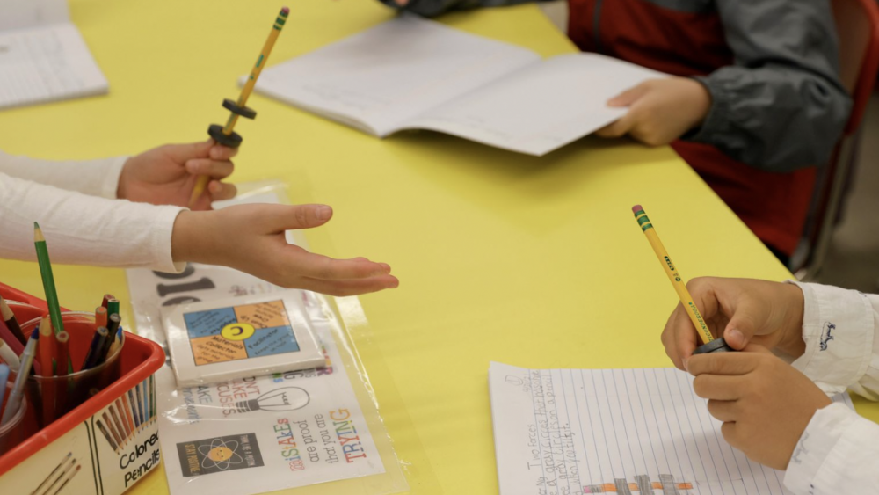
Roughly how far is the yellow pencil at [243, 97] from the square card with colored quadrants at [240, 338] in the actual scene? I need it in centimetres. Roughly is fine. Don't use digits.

Twenty centimetres

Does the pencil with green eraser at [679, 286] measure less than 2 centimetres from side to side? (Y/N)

Y

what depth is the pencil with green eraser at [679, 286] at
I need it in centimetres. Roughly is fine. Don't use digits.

Eighty-nine centimetres

